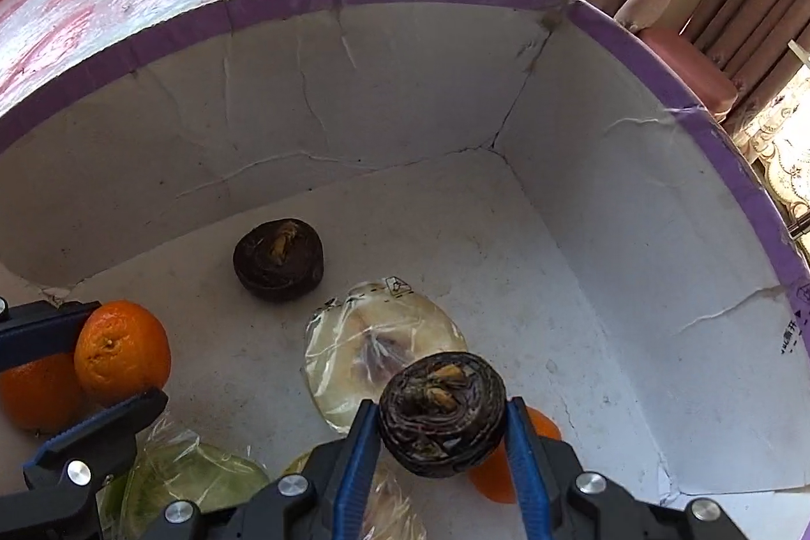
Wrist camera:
**Question:** How wide is the dark brown wrinkled round fruit @ (443, 408) from the gripper's point of view, in mm? Roughly is fine.
**Answer:** 36 mm.

**Question:** depth from camera for the small orange fruit @ (120, 359)
I need it in mm. Roughly is fine.
**Answer:** 90 mm.

**Question:** What's the distance between the dark brown wrinkled round fruit @ (443, 408) and the small orange fruit @ (120, 359), in mm? Roughly is fine.
**Answer:** 101 mm.

